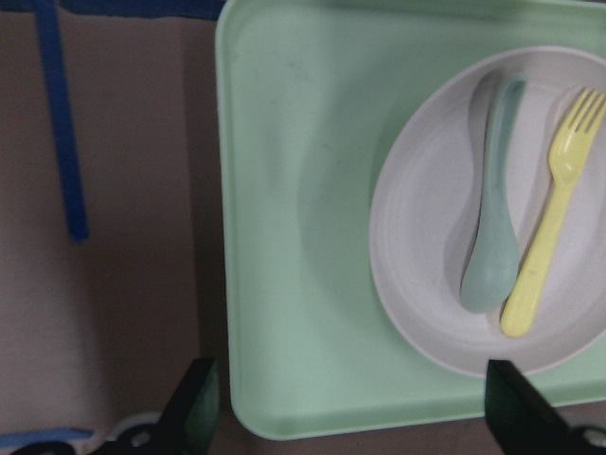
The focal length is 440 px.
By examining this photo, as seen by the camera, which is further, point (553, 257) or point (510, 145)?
point (553, 257)

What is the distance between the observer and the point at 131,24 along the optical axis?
7.99 inches

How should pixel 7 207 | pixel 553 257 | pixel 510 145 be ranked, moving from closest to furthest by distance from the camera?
pixel 7 207, pixel 510 145, pixel 553 257

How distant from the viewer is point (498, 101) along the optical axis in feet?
0.799

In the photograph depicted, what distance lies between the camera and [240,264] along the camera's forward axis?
0.787 ft

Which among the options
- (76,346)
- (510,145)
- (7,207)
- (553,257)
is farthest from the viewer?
(553,257)

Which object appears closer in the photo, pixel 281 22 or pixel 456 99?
pixel 281 22

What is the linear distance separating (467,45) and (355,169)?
90 mm

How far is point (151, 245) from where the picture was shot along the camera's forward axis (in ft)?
0.756

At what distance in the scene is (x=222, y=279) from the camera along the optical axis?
244 mm

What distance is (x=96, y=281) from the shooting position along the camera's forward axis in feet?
0.746

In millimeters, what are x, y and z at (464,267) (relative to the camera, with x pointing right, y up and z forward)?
(93, -25, 270)

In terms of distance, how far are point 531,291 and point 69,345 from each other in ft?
0.881

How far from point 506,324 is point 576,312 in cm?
6.0

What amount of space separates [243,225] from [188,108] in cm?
6.5

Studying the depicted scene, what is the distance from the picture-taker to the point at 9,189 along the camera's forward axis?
0.683 ft

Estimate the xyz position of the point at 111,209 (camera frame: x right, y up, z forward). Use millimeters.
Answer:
(-100, 9, 222)

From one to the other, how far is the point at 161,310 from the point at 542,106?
24.6 centimetres

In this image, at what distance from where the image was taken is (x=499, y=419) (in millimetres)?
125

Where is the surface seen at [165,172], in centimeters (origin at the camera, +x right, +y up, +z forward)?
(-7.4, 2.7, 22.3)

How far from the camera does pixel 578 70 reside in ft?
0.812

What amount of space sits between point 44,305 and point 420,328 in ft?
0.691
